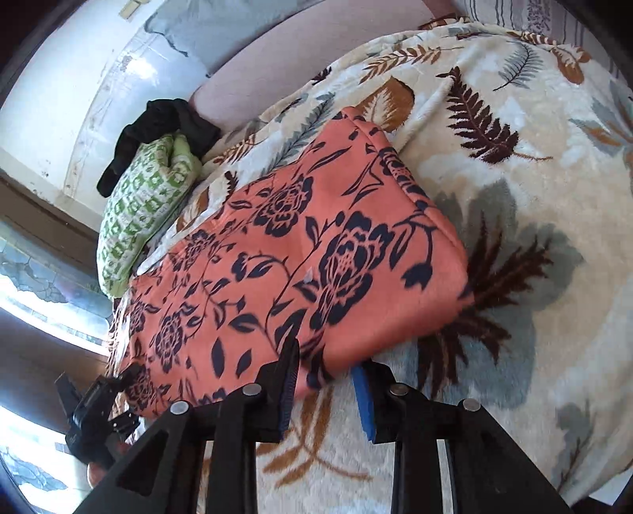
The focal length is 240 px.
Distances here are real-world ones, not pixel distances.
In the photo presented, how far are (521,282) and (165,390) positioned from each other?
1.089 feet

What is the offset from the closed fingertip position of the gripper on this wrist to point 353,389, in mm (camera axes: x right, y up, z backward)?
(19, -33, -10)

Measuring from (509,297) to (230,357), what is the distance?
0.653ft

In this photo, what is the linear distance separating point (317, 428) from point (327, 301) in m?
0.088

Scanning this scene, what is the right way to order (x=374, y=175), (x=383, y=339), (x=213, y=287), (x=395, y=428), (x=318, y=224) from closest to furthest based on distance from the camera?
(x=395, y=428) < (x=383, y=339) < (x=374, y=175) < (x=318, y=224) < (x=213, y=287)

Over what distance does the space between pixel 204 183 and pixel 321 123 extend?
1.096 ft

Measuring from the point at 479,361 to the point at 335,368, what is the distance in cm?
8.0

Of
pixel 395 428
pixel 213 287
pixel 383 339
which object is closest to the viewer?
pixel 395 428

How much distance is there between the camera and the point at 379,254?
0.387 feet

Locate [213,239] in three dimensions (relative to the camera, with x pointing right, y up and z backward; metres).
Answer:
(-0.135, 0.050, -0.281)

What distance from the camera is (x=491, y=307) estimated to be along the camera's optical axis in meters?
0.115

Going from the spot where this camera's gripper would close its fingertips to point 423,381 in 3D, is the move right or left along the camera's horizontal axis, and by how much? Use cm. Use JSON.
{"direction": "right", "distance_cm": 5.7}

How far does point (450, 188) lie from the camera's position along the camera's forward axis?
6.27 inches

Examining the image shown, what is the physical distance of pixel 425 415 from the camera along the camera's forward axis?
2.44 inches

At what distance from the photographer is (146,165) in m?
0.424

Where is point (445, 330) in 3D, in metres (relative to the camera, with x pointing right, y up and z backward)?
(0.072, -0.030, -0.126)

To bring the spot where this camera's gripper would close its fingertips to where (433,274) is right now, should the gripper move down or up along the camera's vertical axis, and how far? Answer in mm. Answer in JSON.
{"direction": "up", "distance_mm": 38}

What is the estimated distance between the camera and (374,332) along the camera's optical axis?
101mm

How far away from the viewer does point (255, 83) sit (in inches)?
15.97

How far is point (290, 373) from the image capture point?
9.4 centimetres

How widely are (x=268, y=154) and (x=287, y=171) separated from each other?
134mm

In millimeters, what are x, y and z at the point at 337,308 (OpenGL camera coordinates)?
(8, -15, -123)

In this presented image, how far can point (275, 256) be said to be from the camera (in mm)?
197

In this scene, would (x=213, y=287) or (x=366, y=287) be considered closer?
(x=366, y=287)

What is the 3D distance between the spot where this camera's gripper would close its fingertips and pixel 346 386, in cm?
3.8

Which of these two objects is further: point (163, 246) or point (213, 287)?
point (163, 246)
